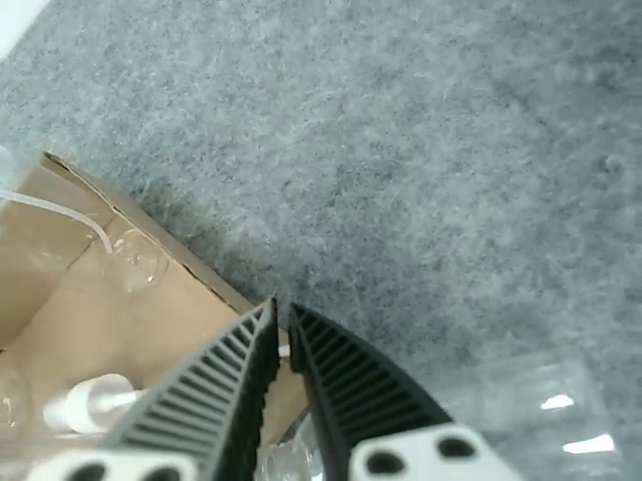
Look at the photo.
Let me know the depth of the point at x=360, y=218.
7.5 in

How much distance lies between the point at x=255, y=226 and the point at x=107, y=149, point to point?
3.9 in

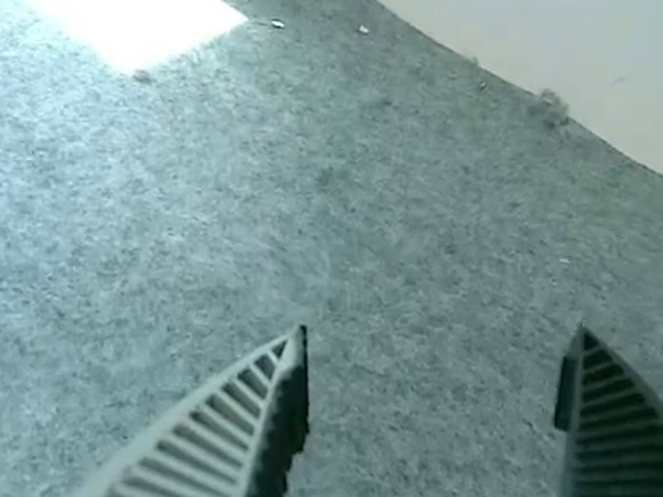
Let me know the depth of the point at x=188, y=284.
10.9 in

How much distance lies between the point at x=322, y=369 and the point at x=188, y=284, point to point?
2.5 in

